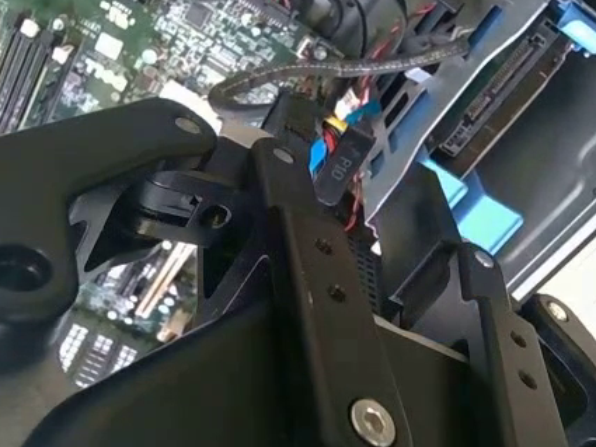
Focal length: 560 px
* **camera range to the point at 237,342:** 8 centimetres
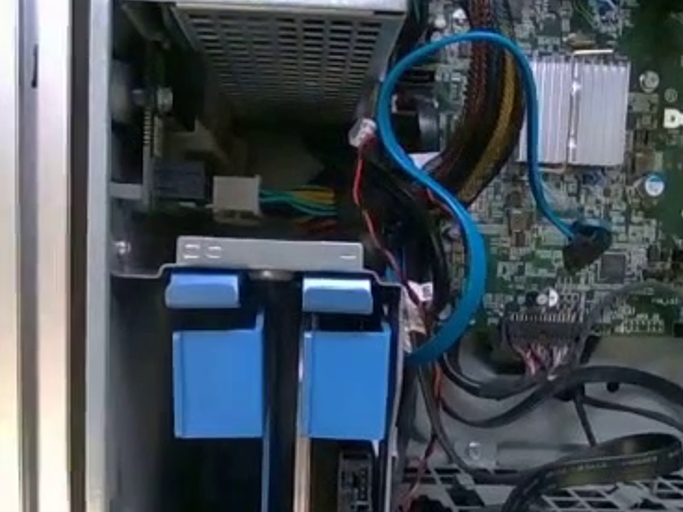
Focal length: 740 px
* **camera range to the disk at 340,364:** 17 centimetres
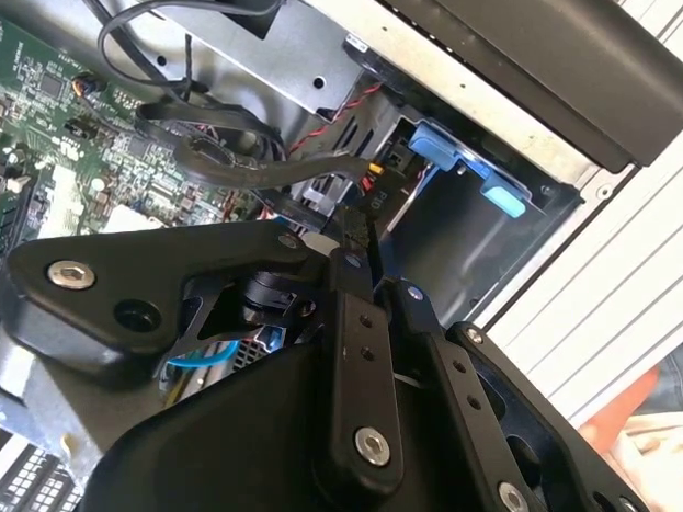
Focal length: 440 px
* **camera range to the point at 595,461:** 9 centimetres
